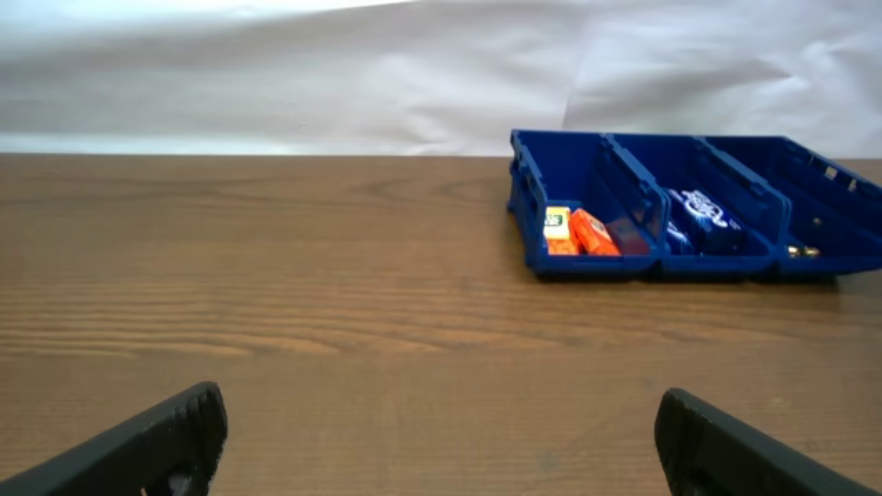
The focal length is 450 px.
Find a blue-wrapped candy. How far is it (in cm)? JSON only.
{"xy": [714, 233], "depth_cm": 37.9}
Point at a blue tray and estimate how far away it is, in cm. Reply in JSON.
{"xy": [733, 167], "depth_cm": 40.5}
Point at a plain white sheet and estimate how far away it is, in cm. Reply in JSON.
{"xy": [163, 76], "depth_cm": 54.9}
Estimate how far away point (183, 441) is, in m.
0.086
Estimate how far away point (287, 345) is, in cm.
32.2
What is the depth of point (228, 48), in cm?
53.4
